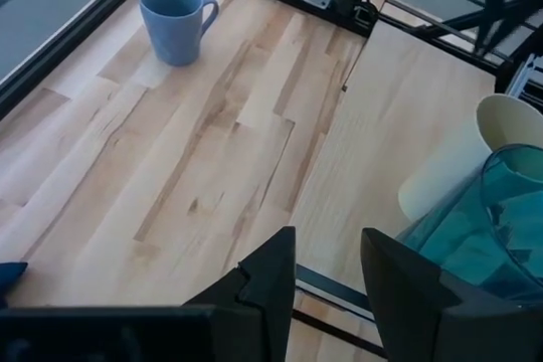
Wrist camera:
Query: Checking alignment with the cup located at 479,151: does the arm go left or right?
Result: Should be right.
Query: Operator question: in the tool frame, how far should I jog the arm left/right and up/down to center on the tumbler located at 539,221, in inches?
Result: Shift 5.7 in right and 1.5 in down.
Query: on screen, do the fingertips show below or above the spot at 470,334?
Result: The fingertips appear above the spot at 470,334 in the picture.
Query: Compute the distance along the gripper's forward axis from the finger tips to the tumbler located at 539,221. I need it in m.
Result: 0.091 m ahead.
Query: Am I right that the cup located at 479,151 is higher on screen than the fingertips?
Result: Yes.
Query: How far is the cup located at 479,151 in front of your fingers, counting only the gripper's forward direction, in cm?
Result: 13.0 cm forward.
